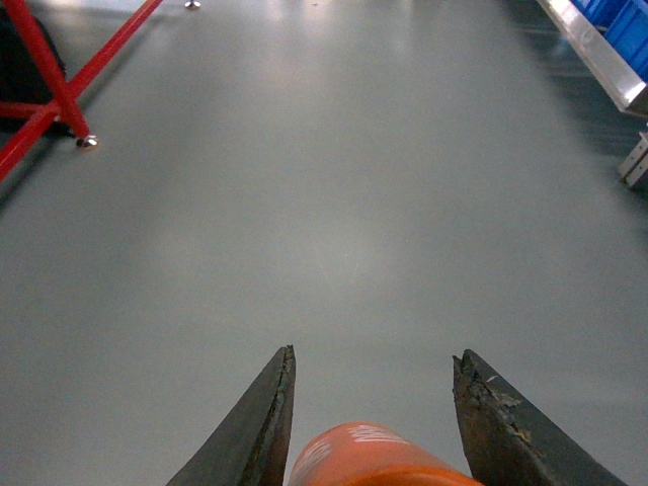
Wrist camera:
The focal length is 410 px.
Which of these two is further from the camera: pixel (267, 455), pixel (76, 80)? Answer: Pixel (76, 80).
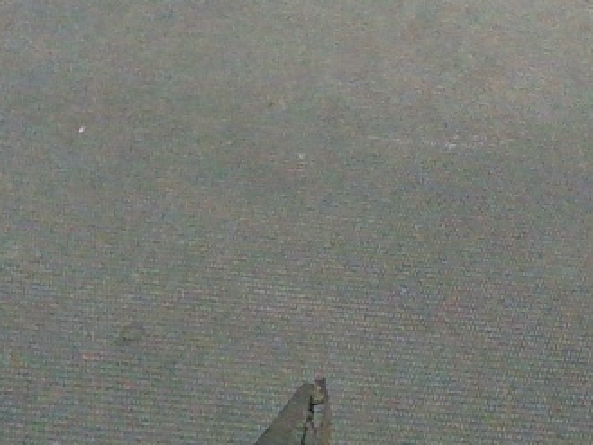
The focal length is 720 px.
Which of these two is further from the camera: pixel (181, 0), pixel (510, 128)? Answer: Pixel (181, 0).
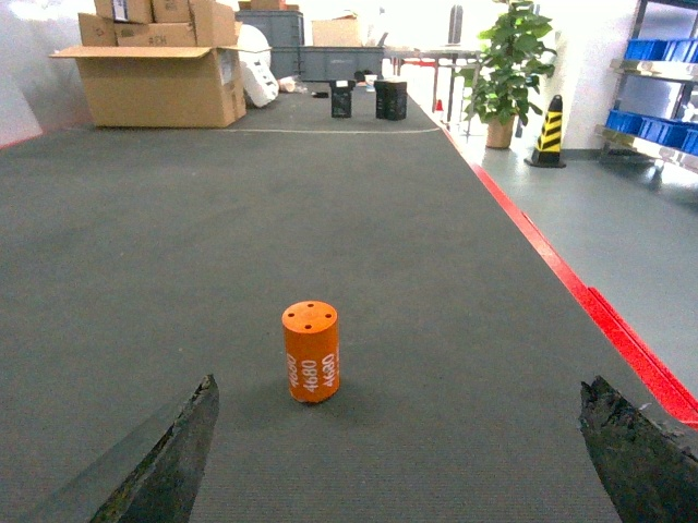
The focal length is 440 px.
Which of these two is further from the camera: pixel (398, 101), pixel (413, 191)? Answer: Pixel (398, 101).
